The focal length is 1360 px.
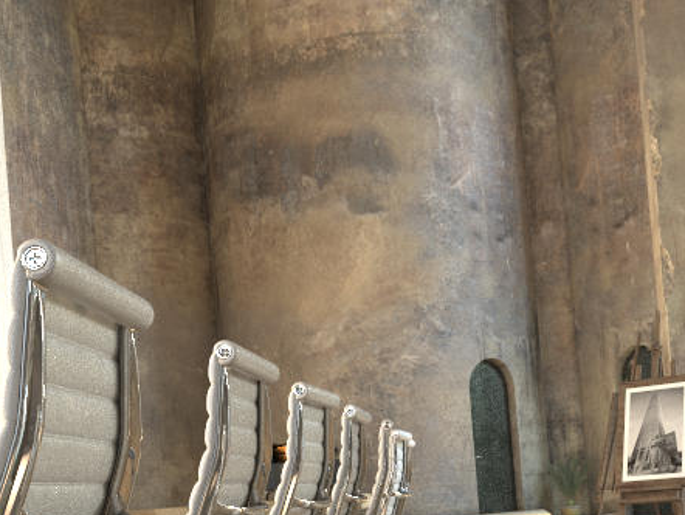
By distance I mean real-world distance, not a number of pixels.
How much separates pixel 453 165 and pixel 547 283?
258 centimetres

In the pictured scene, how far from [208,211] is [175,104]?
1.70 m

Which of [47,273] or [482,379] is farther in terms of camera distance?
[482,379]

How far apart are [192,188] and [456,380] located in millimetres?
5336

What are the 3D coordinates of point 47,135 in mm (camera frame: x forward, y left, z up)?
(18962, 3965, 1594)

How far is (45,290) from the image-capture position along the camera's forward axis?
1342 millimetres

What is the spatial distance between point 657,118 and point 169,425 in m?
10.1

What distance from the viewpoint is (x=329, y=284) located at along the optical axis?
782 inches

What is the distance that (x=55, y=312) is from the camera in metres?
1.42

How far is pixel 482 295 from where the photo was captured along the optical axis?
20.2 m

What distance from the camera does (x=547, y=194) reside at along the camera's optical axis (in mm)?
21646

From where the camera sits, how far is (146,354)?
20.6 metres

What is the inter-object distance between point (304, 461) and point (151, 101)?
1871 centimetres

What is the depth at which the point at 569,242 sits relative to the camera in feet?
70.1

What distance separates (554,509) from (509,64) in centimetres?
691

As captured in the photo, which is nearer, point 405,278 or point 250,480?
point 250,480

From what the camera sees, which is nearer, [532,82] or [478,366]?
[478,366]

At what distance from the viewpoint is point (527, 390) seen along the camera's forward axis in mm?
20525

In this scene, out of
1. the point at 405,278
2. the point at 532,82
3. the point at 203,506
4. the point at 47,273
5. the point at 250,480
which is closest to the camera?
the point at 47,273

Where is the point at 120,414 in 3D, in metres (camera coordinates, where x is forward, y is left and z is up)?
(1.68, 0.27, -0.19)

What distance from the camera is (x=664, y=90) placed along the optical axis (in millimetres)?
13158

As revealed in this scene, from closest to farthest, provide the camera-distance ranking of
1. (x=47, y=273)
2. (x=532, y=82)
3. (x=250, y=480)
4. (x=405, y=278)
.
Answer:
(x=47, y=273) < (x=250, y=480) < (x=405, y=278) < (x=532, y=82)

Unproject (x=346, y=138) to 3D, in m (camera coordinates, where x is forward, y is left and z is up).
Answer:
(20.13, -0.06, 1.67)
